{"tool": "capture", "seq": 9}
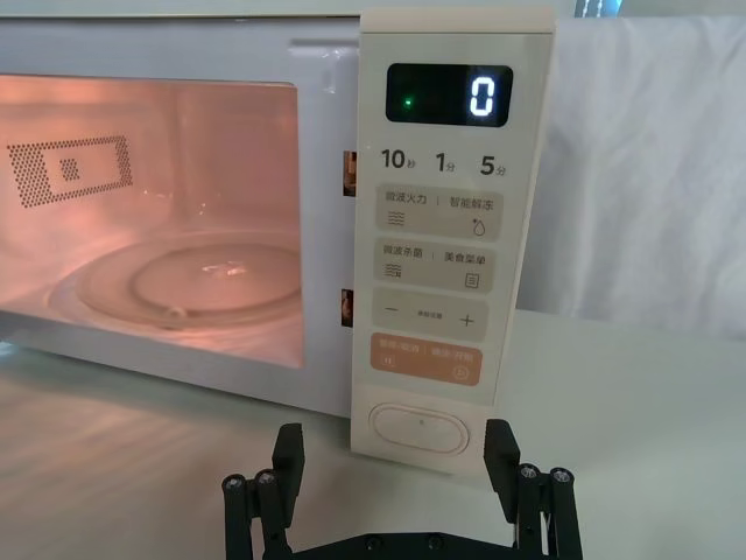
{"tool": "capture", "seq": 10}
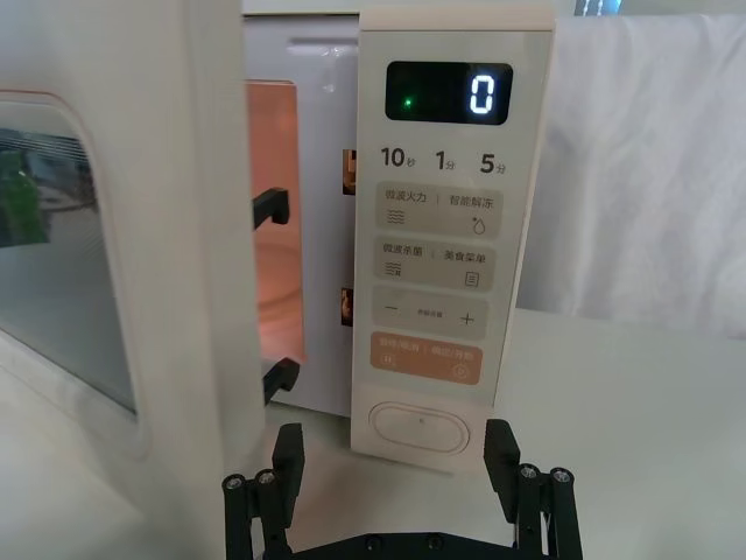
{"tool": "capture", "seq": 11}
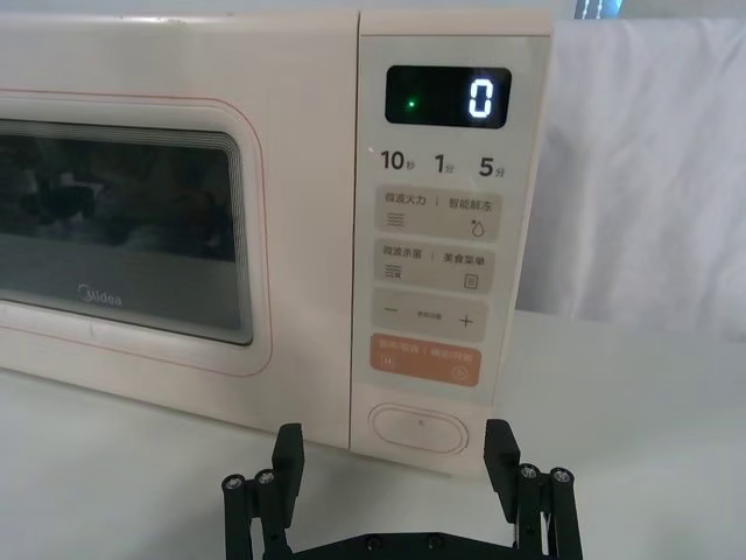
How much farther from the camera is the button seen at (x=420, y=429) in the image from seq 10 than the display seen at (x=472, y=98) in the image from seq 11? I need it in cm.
6.8cm
